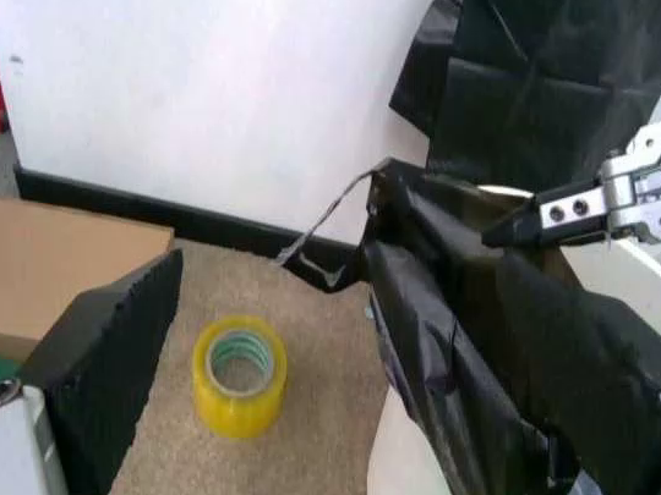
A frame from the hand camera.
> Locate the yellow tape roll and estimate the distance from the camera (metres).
(240,375), 0.519 m
